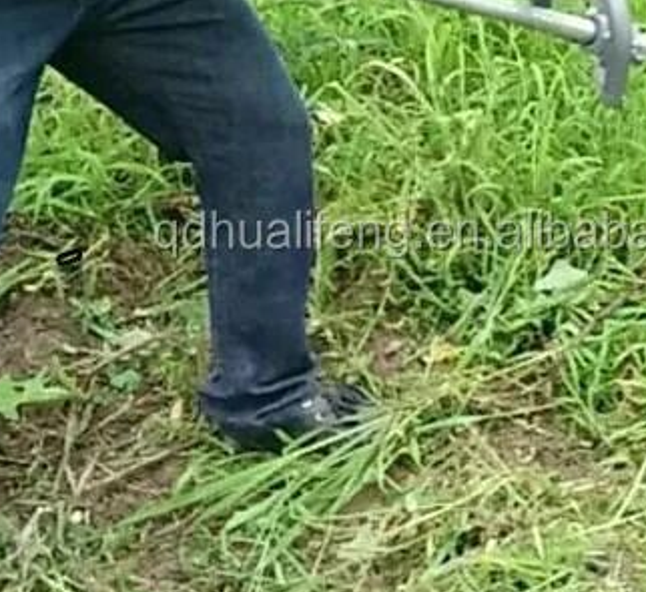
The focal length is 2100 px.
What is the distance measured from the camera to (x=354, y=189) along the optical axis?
142 inches

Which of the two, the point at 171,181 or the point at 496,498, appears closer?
the point at 496,498

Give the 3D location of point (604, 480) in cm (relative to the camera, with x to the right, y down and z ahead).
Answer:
(41, 27, 306)

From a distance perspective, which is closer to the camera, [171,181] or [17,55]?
[17,55]

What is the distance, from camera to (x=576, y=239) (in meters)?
3.45

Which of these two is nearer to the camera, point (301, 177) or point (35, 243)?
point (301, 177)

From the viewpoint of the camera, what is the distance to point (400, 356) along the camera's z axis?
11.1 feet

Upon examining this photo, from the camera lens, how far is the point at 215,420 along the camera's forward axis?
3227 mm

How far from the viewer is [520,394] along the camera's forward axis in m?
3.24

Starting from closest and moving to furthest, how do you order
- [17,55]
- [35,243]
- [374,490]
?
[17,55] → [374,490] → [35,243]

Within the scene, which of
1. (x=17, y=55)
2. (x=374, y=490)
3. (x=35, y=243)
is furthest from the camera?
(x=35, y=243)

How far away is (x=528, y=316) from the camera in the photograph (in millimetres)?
3332

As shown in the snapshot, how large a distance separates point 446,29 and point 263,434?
95 centimetres

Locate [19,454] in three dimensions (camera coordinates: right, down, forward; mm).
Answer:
(-465, 242, 3264)

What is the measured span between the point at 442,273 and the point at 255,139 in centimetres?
59

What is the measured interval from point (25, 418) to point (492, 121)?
938 mm

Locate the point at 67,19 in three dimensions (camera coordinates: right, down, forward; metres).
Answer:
(-0.32, -0.35, 2.67)

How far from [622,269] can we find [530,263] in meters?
0.15

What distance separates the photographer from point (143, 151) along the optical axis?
381cm

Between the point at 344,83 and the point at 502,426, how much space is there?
87 centimetres

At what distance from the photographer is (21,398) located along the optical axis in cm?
327

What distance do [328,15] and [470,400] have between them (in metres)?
0.98

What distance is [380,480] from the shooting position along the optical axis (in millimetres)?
3104
